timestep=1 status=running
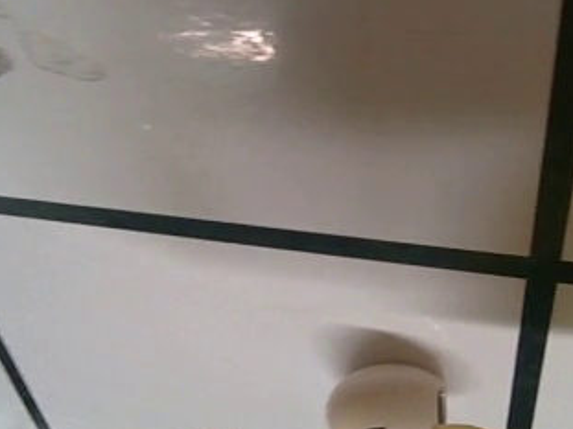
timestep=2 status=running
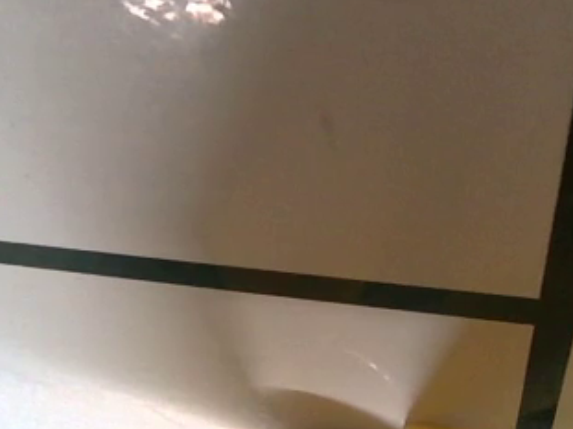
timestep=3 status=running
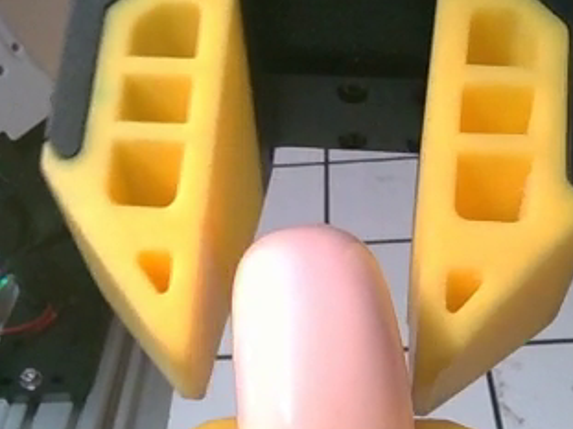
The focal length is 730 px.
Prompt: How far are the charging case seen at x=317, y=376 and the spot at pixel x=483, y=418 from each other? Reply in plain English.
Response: Close to 37.9cm.

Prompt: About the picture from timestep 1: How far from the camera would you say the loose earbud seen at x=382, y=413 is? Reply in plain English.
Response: 10.7cm, roughly.

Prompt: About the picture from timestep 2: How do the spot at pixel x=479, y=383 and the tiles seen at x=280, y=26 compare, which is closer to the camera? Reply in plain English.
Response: Pretty sure it's the tiles seen at x=280, y=26.

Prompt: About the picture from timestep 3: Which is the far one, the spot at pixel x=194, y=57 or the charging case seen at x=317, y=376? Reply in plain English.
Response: My answer is the spot at pixel x=194, y=57.

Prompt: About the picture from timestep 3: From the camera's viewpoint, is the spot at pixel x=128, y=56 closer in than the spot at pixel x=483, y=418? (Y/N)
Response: Y.

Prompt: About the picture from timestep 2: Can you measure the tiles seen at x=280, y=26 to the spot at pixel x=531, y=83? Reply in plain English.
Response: 1.9cm

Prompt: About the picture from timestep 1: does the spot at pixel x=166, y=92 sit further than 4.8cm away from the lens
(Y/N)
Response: Y.

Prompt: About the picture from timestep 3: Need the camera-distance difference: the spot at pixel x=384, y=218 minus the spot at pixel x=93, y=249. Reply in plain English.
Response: About 46.1cm.

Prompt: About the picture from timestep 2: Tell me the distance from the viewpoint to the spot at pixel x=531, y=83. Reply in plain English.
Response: Estimated at 5.4cm.

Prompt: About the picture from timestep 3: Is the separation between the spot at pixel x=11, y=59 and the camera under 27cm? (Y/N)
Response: N.

